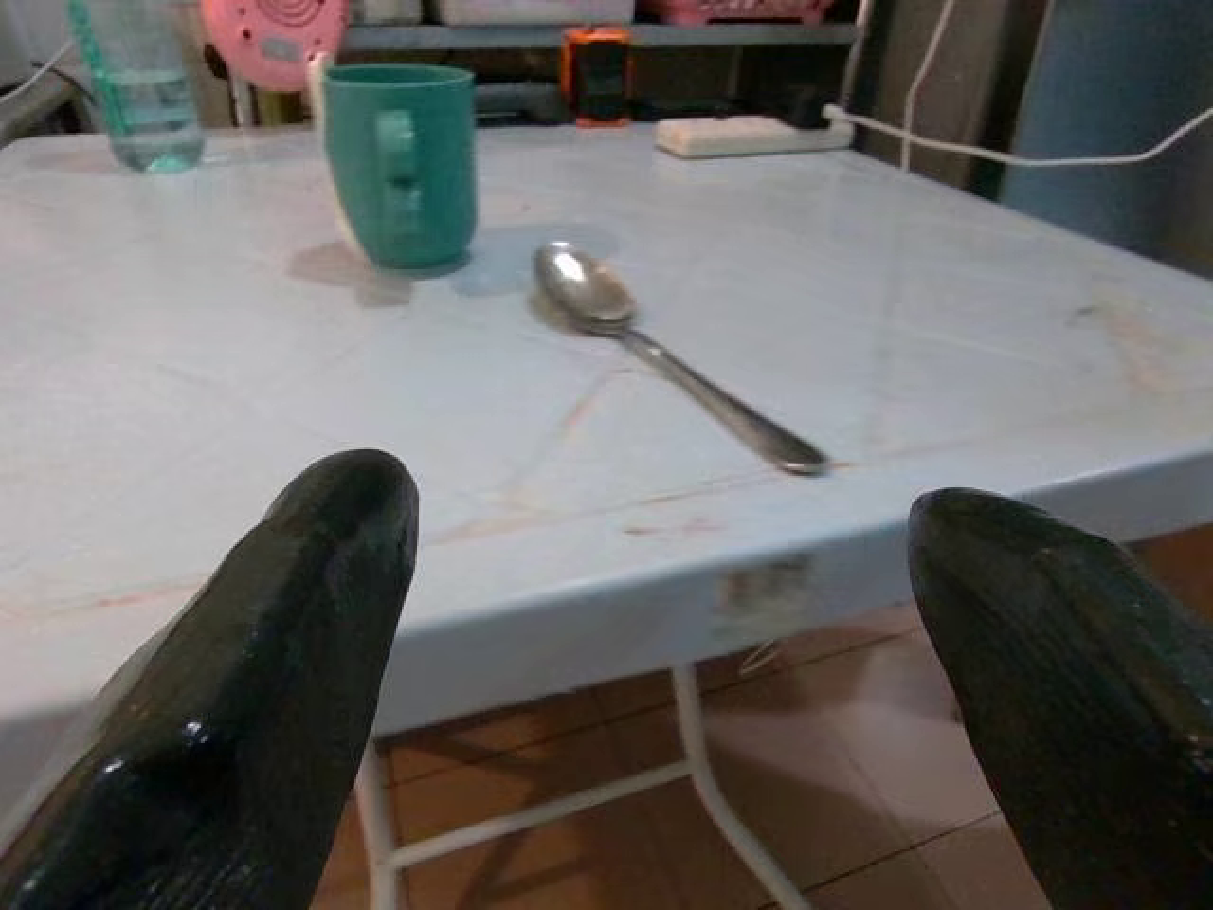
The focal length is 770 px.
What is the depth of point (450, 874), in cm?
83.9
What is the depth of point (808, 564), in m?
0.243
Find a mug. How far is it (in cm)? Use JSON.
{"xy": [395, 160], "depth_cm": 35.1}
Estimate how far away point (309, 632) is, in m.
0.066
